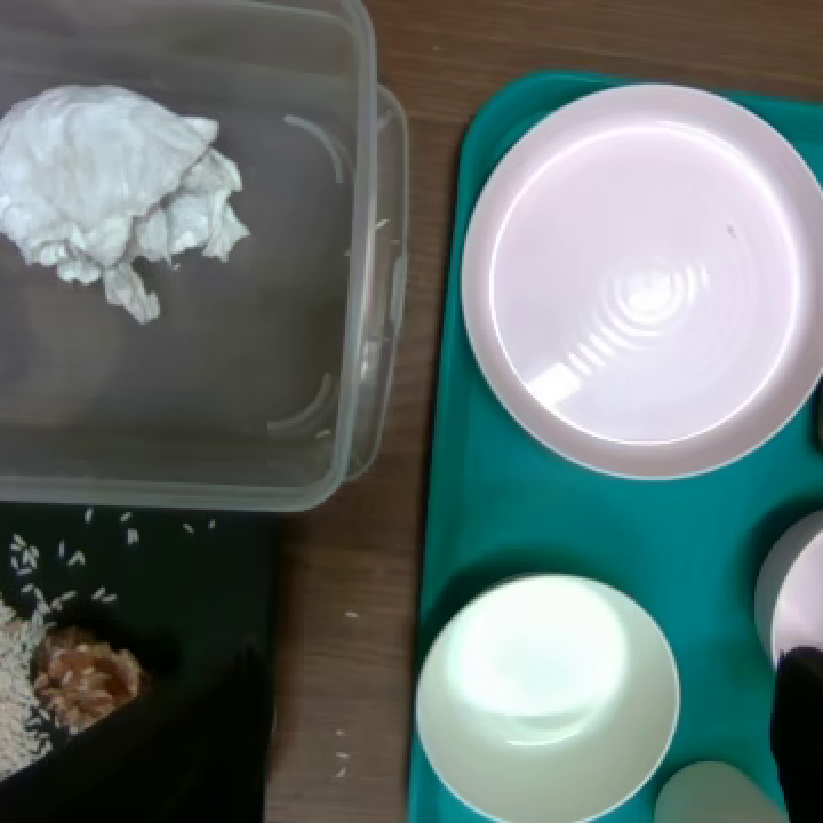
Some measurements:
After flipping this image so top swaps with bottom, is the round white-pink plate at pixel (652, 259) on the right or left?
right
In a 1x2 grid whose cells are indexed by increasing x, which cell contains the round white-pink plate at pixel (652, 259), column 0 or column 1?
column 1
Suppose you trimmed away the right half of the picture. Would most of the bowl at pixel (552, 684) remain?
no
